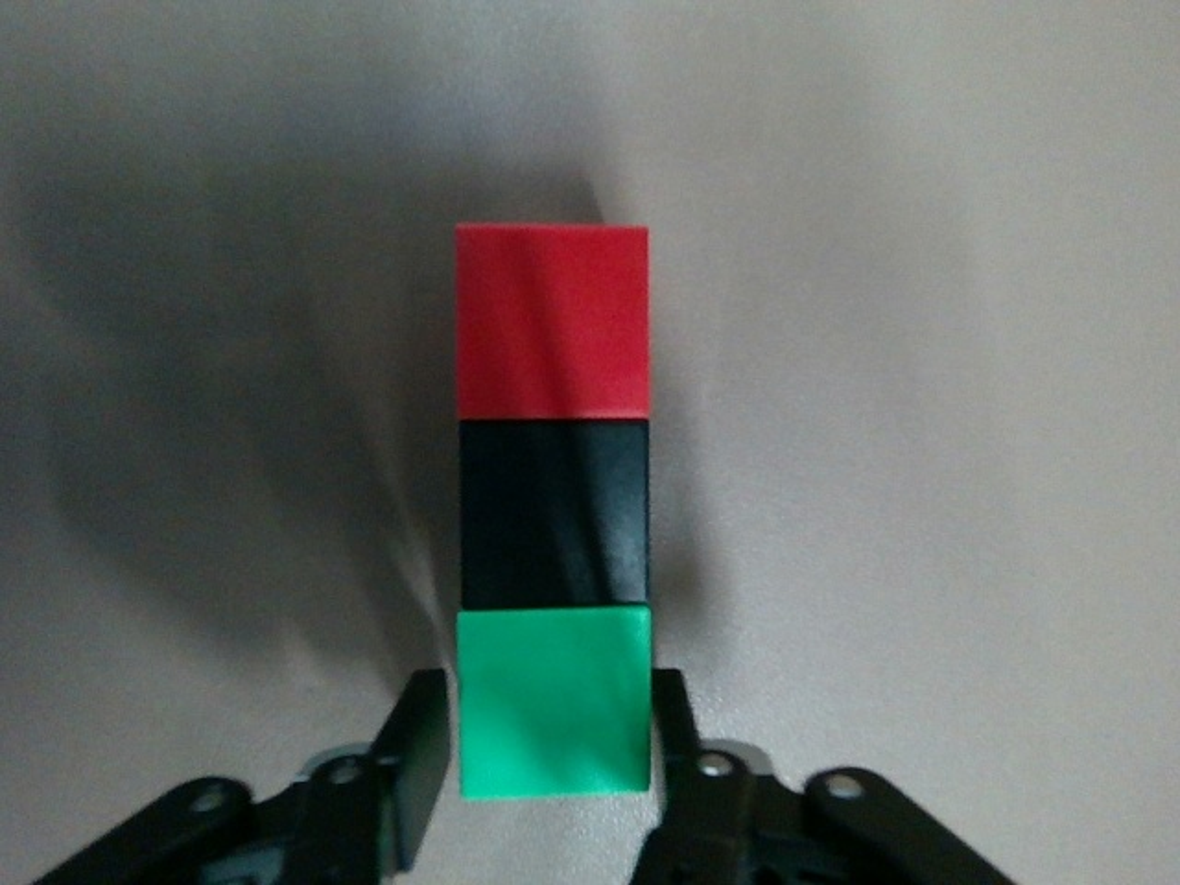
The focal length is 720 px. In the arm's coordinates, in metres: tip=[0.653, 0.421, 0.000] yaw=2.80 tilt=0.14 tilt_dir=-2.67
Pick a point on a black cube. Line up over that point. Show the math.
Black cube: at (555, 515)
Spot straight below the gripper: (547, 705)
Error right in the picture ≈ 0.001 m
Error up in the picture ≈ 0.047 m
Picture right, in the arm's axes = (cos(yaw), sin(yaw)) = (cos(2.80), sin(2.80)) = (-0.942, 0.335)
Picture up, in the arm's axes = (-sin(yaw), cos(yaw)) = (-0.335, -0.942)
Move = error right × picture right + error up × picture up = 0.001 × (-0.942, 0.335) + 0.047 × (-0.335, -0.942) = (-0.017, -0.044) m
Goal = tip + move = (0.653, 0.421) + (-0.017, -0.044) = (0.636, 0.377) m
Length of the move = √((-0.017)² + (-0.044)²) = 0.047 m
Already lined up (within 0.02 m)? 0.047 ≥ 0.02, so no
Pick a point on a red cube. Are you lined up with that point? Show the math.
Red cube: at (555, 323)
Spot straight below the gripper: (547, 705)
Error right in the picture ≈ 0.002 m
Error up in the picture ≈ 0.081 m
Picture right, in the arm's axes = (cos(yaw), sin(yaw)) = (cos(2.80), sin(2.80)) = (-0.942, 0.335)
Picture up, in the arm's axes = (-sin(yaw), cos(yaw)) = (-0.335, -0.942)
Move = error right × picture right + error up × picture up = 0.002 × (-0.942, 0.335) + 0.081 × (-0.335, -0.942) = (-0.029, -0.076) m
Goal = tip + move = (0.653, 0.421) + (-0.029, -0.076) = (0.624, 0.345) m
Length of the move = √((-0.029)² + (-0.076)²) = 0.081 m
Lined up (within 0.02 m)? 0.081 ≥ 0.02, so no
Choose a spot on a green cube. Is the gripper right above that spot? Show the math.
Green cube: at (555, 705)
Spot straight below the gripper: (547, 705)
Error right in the picture ≈ 0.001 m
Error up in the picture ≈ 0.013 m
Picture right, in the arm's axes = (cos(yaw), sin(yaw)) = (cos(2.80), sin(2.80)) = (-0.942, 0.335)
Picture up, in the arm's axes = (-sin(yaw), cos(yaw)) = (-0.335, -0.942)
Move = error right × picture right + error up × picture up = 0.001 × (-0.942, 0.335) + 0.013 × (-0.335, -0.942) = (-0.005, -0.012) m
Goal = tip + move = (0.653, 0.421) + (-0.005, -0.012) = (0.648, 0.409) m
Length of the move = √((-0.005)² + (-0.012)²) = 0.013 m
Lined up (within 0.02 m)? 0.013 < 0.02, so yes
